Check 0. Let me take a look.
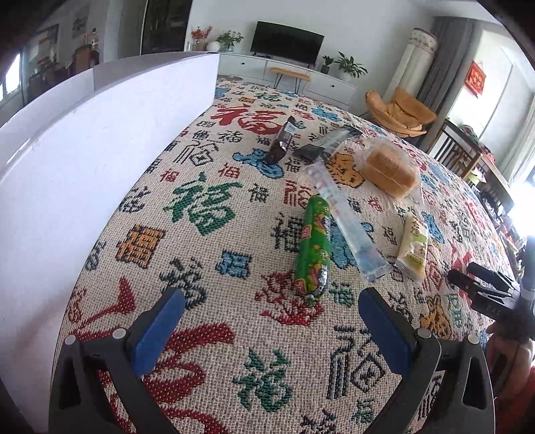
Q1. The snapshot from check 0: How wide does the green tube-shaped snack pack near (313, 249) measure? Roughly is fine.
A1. 1 in

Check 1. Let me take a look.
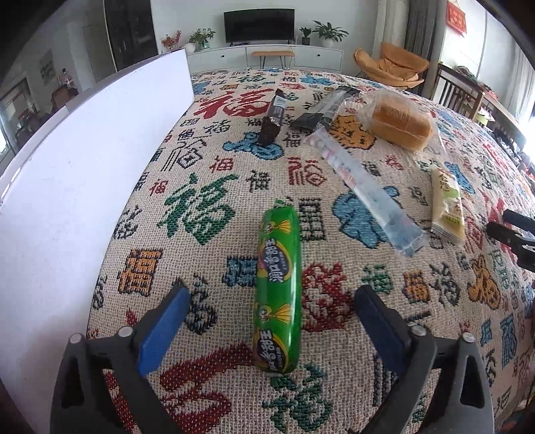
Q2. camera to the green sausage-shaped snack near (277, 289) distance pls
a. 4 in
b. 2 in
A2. a.

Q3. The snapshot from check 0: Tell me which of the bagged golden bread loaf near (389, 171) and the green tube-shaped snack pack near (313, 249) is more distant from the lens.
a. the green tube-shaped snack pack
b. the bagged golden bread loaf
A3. b.

